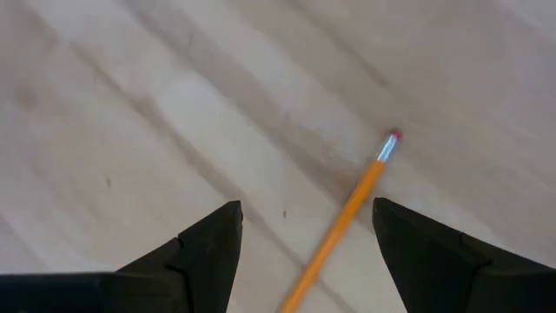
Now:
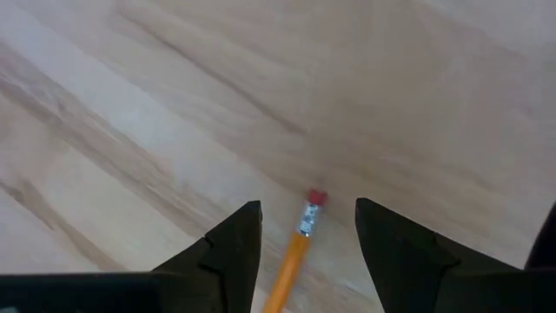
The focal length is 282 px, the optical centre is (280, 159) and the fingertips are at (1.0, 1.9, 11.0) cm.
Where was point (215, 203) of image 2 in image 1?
[309, 131]
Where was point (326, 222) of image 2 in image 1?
[399, 158]
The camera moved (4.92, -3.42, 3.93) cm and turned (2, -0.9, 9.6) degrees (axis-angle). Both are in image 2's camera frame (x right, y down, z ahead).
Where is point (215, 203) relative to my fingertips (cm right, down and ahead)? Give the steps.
Same point in image 1: (309, 131)
Lens distortion: small
With the camera's turn undone = (309, 131) rotated by (-2, 0.9, -9.6) degrees = (309, 136)
Parallax in x = 309 - 215 = 94 px
Pixels from centre = 309 - 280 = 29 px
Depth = (focal length * move right - pixels from centre * move ahead) / parallax = (282 * 4.92 - 29 * 3.93) / 94 = (1387.44 - 113.97) / 94 = 1273.47 / 94 = 13.5 cm
Right of the camera = (x - centre x) * depth / focal length = (215 - 280) * 13.5 / 282 = -3.1 cm
Down from the camera = (y - centre y) * depth / focal length = (203 - 159) * 13.5 / 282 = 2.1 cm
Offset = (right, down, depth) - fingertips = (-3.1, 2.1, 13.5) - (1.0, 1.9, 11.0) = (-4.1, 0.2, 2.5) cm
Between the fingers? no
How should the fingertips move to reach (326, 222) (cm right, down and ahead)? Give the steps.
Same point in image 1: (399, 158)
Lens distortion: small
With the camera's turn undone = (399, 158) rotated by (-2, 0.9, -9.6) degrees = (403, 147)
Parallax in x = 403 - 326 = 77 px
Pixels from centre = 403 - 280 = 123 px
Depth = (focal length * move right - pixels from centre * move ahead) / parallax = (282 * 4.92 - 123 * 3.93) / 77 = (1387.44 - 483.39) / 77 = 904.05 / 77 = 11.7 cm
Right of the camera = (x - centre x) * depth / focal length = (326 - 280) * 11.7 / 282 = 1.9 cm
Down from the camera = (y - centre y) * depth / focal length = (222 - 159) * 11.7 / 282 = 2.6 cm
Offset = (right, down, depth) - fingertips = (1.9, 2.6, 11.7) - (1.0, 1.9, 11.0) = (0.9, 0.7, 0.7) cm
Between the fingers? maybe
